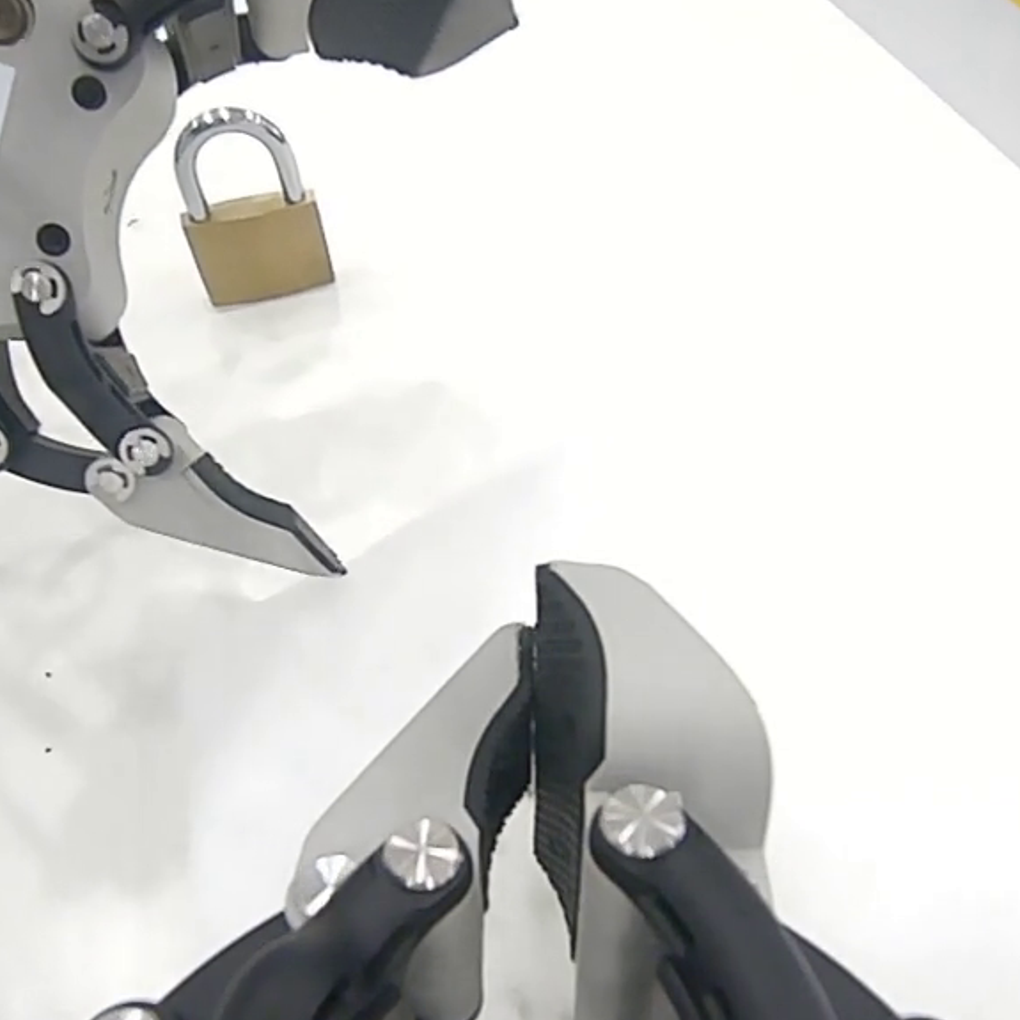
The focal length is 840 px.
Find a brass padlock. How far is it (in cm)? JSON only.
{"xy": [254, 243], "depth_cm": 28.0}
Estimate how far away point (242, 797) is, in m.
0.201
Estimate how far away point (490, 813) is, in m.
0.103
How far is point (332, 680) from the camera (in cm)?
21.6
